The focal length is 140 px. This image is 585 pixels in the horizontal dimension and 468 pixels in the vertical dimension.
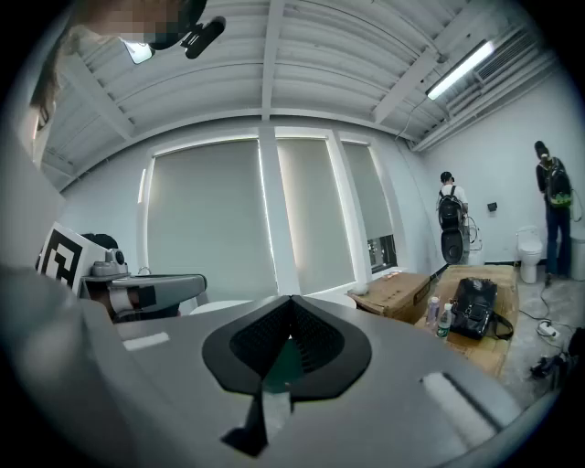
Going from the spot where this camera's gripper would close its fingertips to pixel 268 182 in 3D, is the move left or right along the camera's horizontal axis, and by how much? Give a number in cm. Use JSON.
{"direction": "left", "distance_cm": 25.9}

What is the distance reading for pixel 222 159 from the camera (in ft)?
4.98

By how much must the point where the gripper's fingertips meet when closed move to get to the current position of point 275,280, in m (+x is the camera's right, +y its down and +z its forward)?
(-0.185, 0.516, 1.354)

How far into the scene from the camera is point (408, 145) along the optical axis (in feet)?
6.46

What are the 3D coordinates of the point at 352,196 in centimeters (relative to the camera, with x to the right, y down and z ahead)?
(70.6, -37.9, 153.8)

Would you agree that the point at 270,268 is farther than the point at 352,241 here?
No

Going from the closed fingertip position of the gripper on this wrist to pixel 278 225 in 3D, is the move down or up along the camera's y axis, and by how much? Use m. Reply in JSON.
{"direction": "up", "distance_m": 0.089}

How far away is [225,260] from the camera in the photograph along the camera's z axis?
1392 mm

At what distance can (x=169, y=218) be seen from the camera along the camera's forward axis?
4.324 feet

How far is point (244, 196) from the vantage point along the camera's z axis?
1.51 meters

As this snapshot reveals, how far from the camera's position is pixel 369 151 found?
6.468 ft

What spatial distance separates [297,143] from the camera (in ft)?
5.67

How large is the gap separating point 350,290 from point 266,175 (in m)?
1.45

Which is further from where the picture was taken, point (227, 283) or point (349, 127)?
point (349, 127)

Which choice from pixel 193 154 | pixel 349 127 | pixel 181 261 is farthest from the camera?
pixel 349 127

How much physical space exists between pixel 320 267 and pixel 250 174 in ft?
4.57

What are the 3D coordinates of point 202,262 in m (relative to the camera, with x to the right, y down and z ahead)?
(-1.002, 0.377, 1.340)

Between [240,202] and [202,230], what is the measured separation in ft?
1.78

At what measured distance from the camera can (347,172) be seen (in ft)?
5.18

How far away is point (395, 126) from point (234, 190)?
279.1 centimetres

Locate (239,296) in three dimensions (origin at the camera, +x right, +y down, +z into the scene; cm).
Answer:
(-58.3, 74.7, 136.7)

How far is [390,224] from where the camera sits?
186.0 centimetres

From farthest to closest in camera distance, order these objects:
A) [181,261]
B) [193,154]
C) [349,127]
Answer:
[349,127], [193,154], [181,261]

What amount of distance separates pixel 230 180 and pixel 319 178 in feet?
3.63

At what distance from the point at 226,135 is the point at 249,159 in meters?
0.46

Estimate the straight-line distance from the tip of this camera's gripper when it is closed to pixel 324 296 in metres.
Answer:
1.33

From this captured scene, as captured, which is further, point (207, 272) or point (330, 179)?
point (330, 179)
